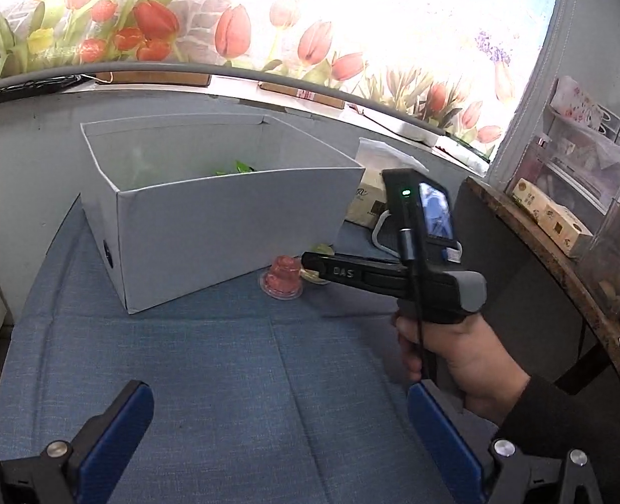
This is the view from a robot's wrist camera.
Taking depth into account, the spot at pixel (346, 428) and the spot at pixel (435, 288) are 0.13 m apart.
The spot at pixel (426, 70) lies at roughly 0.56 m from the camera.
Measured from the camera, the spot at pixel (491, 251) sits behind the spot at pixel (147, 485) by 0.87 m.
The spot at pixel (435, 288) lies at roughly 0.21 m from the camera.
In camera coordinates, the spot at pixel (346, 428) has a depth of 0.22 m.
